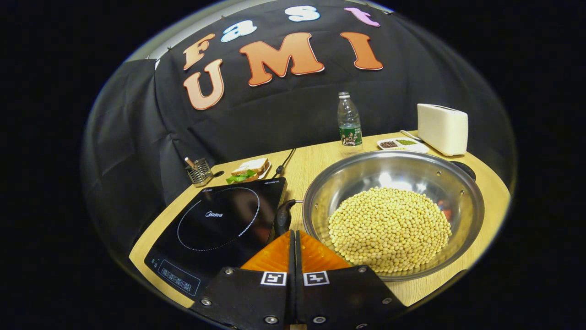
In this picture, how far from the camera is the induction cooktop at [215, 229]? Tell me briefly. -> Its depth is about 20.3 cm.
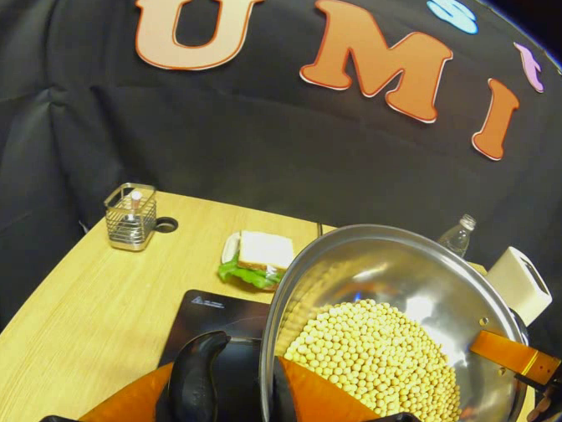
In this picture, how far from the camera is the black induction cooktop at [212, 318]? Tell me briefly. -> Its depth is about 30.2 cm.
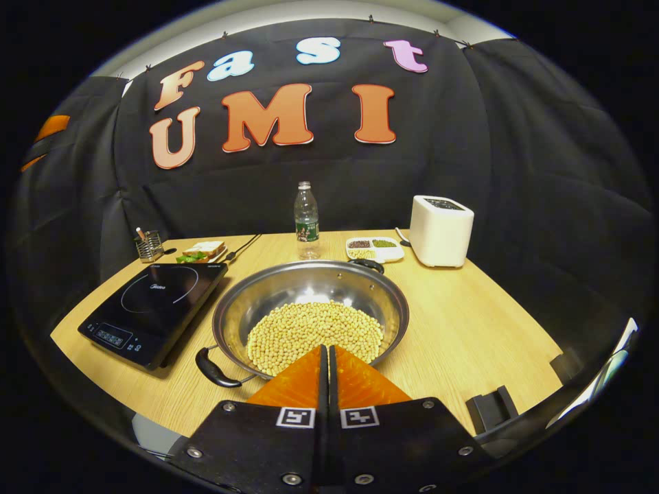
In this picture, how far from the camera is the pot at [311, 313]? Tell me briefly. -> Its depth is about 34.0 cm.
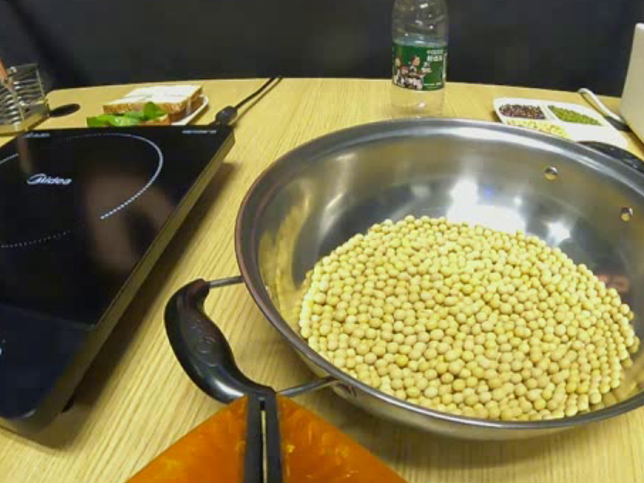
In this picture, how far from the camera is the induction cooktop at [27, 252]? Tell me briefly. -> Its depth is about 24.7 cm.
